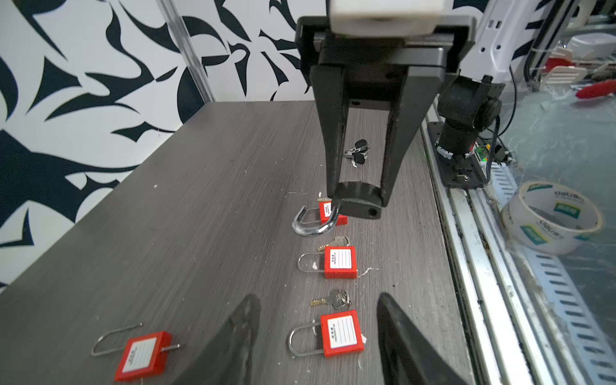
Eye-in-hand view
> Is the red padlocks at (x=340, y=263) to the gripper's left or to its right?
right
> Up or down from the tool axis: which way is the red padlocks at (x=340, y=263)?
down
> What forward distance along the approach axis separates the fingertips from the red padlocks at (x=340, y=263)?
~16.4 centimetres
